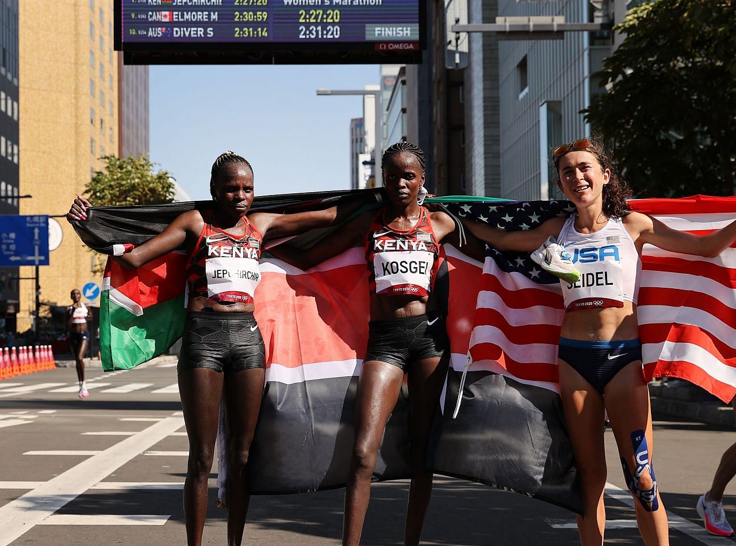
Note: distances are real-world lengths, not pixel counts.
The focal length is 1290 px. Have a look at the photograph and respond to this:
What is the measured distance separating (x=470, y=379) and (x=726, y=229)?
4.75 ft

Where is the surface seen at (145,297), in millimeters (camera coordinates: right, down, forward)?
(-1134, 123, 6643)

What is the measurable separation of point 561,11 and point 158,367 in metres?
20.7

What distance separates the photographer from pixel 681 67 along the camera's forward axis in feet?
66.4

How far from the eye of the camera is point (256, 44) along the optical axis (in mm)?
19378

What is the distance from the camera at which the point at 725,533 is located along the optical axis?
799 centimetres

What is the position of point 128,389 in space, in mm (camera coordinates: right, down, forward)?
(-5143, 2505, 28019)

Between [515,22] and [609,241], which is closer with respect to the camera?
[609,241]

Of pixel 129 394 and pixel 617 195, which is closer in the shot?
pixel 617 195

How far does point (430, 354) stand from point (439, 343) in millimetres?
79

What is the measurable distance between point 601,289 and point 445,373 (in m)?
0.86

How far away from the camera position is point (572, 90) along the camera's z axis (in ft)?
163

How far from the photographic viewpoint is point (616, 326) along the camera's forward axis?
233 inches

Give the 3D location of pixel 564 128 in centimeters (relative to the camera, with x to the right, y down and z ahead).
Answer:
(826, -607, 5414)

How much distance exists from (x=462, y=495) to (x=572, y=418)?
4323mm

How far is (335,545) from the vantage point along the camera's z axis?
25.6 ft

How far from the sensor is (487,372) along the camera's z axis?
6438 millimetres

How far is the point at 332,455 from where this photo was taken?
6.39m

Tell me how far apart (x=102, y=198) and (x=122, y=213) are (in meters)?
58.4

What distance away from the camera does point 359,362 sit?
258 inches
